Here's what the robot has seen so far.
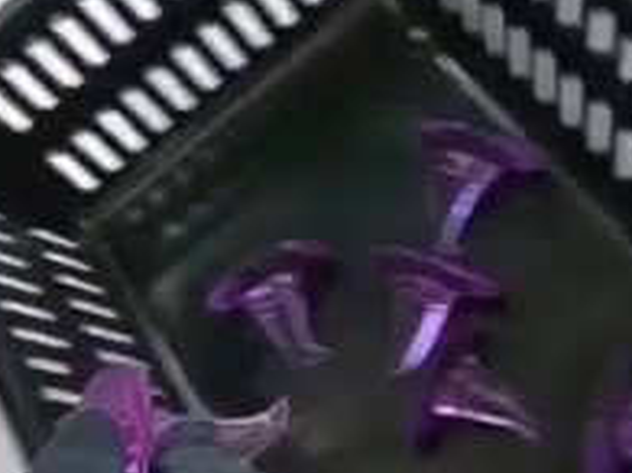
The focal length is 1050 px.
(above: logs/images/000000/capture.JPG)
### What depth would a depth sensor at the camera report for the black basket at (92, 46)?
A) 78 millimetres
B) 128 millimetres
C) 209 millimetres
C) 209 millimetres

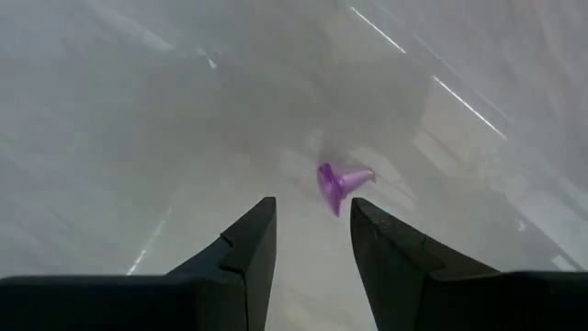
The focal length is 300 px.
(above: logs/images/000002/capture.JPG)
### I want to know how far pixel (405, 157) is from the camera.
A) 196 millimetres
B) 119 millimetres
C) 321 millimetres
B) 119 millimetres

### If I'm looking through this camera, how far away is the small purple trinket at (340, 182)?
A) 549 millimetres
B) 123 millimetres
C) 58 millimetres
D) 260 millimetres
B) 123 millimetres

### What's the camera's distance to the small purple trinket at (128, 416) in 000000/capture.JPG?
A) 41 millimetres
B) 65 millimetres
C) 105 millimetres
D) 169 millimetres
C) 105 millimetres

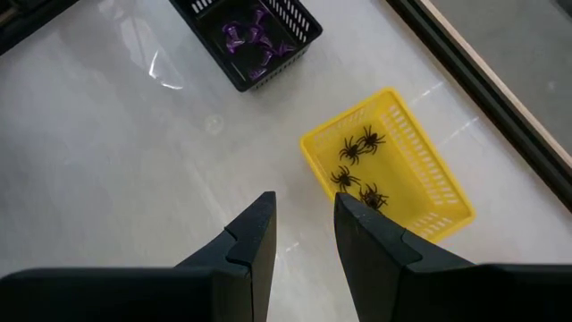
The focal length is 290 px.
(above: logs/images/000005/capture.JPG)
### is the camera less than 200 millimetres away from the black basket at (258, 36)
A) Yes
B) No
B) No

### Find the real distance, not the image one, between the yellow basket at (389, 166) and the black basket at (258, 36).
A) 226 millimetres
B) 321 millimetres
A) 226 millimetres

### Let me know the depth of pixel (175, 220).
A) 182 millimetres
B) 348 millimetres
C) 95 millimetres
B) 348 millimetres

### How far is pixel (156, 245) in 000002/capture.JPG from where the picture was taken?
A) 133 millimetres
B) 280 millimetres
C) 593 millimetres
A) 133 millimetres

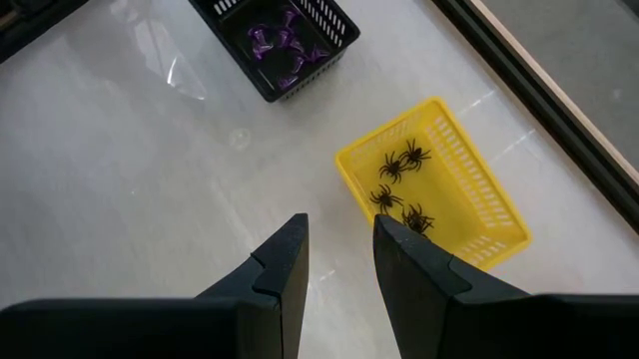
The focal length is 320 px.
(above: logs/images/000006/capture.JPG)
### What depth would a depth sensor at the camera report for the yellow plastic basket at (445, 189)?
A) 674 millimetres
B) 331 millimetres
B) 331 millimetres

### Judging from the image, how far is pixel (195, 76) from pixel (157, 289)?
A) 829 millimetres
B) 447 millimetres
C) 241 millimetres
C) 241 millimetres

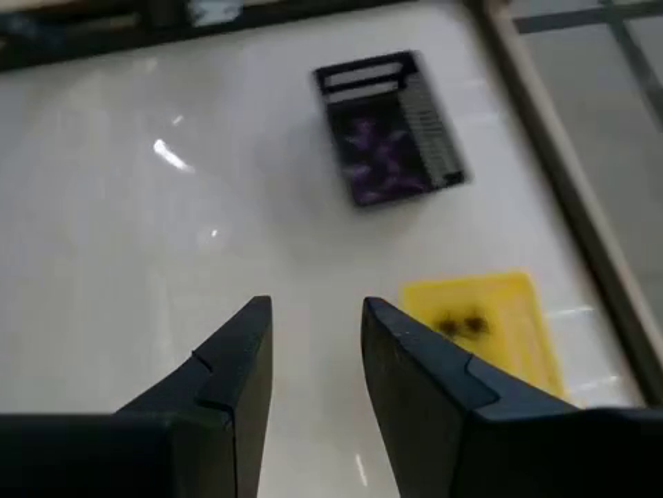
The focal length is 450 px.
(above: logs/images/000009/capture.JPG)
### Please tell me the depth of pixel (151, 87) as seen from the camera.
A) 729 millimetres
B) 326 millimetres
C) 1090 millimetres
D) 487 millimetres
D) 487 millimetres

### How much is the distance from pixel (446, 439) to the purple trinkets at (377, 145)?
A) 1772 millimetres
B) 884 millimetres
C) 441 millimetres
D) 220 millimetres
C) 441 millimetres

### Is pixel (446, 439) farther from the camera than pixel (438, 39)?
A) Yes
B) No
B) No

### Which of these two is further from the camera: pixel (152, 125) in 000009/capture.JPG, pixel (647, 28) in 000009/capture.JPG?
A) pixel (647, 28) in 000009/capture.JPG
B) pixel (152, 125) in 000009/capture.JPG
A) pixel (647, 28) in 000009/capture.JPG

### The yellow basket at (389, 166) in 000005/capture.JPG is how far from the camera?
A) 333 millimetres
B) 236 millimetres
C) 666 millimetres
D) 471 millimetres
A) 333 millimetres

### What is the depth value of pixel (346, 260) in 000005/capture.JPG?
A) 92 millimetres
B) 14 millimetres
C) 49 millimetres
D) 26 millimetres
A) 92 millimetres

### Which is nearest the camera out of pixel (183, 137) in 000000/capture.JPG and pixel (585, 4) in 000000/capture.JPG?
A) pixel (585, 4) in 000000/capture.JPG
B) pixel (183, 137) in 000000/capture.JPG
A) pixel (585, 4) in 000000/capture.JPG

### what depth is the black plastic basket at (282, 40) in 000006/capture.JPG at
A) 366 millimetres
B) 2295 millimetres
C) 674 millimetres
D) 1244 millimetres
A) 366 millimetres

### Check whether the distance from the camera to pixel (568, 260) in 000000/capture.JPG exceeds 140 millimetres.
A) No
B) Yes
B) Yes

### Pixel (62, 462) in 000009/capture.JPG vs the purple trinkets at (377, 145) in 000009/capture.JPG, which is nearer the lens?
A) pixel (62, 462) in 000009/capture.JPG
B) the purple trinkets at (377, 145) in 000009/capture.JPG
A) pixel (62, 462) in 000009/capture.JPG

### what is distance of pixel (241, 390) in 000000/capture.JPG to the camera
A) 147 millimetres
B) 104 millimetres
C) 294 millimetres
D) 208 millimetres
D) 208 millimetres

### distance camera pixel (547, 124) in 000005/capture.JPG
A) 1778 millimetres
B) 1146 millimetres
B) 1146 millimetres

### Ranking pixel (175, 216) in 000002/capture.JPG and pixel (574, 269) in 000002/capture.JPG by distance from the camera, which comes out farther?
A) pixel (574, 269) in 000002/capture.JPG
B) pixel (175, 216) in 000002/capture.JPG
A) pixel (574, 269) in 000002/capture.JPG

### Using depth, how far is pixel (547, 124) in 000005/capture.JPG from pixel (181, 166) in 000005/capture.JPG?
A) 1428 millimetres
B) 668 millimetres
A) 1428 millimetres

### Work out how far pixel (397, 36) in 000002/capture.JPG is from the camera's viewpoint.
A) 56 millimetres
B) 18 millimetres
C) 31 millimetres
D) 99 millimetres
D) 99 millimetres

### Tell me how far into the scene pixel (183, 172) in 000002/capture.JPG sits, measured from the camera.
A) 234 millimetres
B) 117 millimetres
B) 117 millimetres

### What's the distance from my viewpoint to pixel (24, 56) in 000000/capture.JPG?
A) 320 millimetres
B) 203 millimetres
B) 203 millimetres

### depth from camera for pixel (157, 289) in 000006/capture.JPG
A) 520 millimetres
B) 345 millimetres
B) 345 millimetres

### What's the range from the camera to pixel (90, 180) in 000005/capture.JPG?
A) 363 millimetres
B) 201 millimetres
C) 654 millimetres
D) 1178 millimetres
A) 363 millimetres

